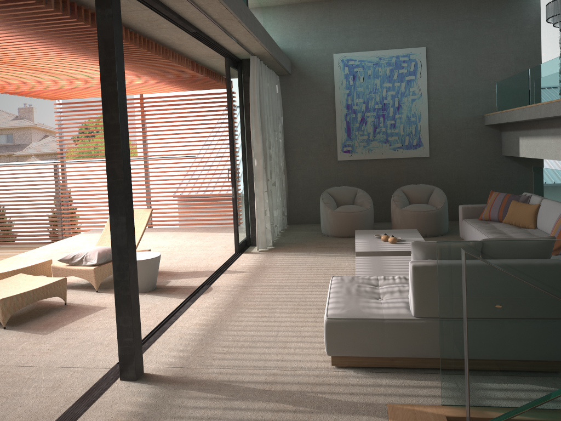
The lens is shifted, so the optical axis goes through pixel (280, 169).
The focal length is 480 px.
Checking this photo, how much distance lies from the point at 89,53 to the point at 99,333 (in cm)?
318

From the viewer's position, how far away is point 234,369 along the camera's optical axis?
346 cm

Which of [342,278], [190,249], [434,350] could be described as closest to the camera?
[434,350]

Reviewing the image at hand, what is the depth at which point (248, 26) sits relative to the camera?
18.5 feet

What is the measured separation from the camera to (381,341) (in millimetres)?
3296

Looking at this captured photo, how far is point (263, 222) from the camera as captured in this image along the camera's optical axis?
7.35 meters

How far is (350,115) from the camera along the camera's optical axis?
30.6 feet

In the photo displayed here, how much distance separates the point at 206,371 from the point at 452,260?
189cm

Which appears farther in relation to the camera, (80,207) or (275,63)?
(80,207)

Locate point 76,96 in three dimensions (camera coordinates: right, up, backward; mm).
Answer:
(-4160, 1489, -9868)

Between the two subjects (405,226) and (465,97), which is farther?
(465,97)

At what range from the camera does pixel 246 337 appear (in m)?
4.03

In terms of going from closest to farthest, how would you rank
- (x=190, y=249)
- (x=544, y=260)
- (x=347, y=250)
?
(x=544, y=260) < (x=347, y=250) < (x=190, y=249)

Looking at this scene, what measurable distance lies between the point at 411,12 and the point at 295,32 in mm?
2211

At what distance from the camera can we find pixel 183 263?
22.5 feet

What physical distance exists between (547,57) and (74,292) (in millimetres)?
8713

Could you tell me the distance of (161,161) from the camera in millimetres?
18827

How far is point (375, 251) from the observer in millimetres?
5853

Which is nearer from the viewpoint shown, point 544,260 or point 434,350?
point 544,260

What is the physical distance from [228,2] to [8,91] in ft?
18.8

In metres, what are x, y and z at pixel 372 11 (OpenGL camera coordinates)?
(1.74, 2.99, -9.17)

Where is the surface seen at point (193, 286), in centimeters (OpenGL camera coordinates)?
(-102, -137, -565)

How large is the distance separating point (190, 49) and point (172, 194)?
1020 centimetres
